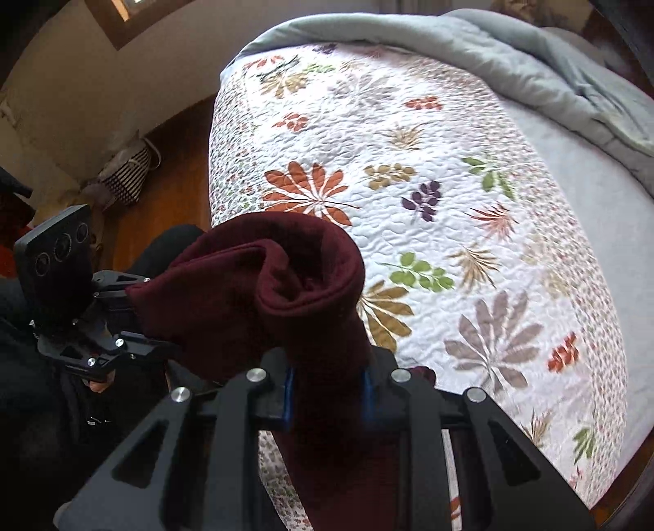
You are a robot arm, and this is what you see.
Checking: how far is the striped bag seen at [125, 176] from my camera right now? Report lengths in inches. about 37.5 in
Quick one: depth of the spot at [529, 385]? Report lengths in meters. about 0.256 m
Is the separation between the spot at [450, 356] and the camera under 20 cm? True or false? false
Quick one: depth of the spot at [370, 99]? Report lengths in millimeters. about 459 mm
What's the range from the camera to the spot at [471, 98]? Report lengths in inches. about 17.4 in
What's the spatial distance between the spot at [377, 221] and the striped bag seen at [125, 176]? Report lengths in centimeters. about 137.2 cm
